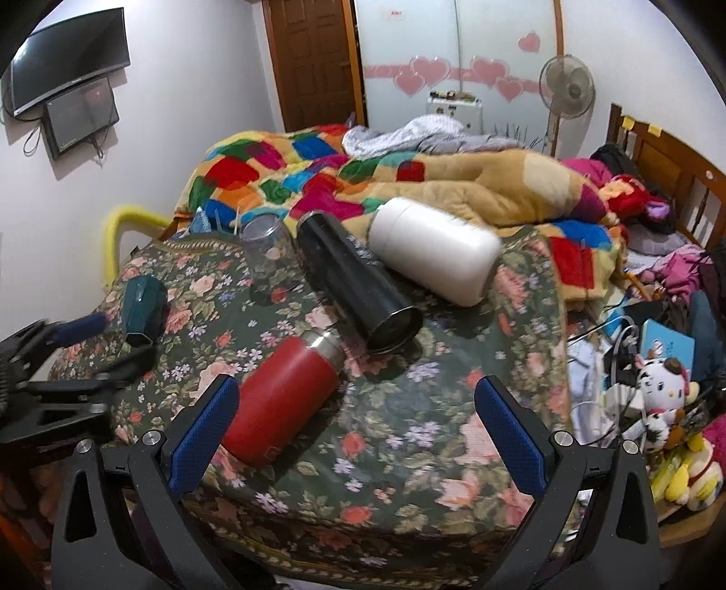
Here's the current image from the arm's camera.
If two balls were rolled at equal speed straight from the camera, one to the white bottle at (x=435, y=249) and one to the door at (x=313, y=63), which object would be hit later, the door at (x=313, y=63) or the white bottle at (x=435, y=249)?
the door

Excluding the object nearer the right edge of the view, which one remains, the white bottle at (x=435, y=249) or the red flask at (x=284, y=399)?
the red flask

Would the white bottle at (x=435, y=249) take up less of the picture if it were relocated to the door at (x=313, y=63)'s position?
yes

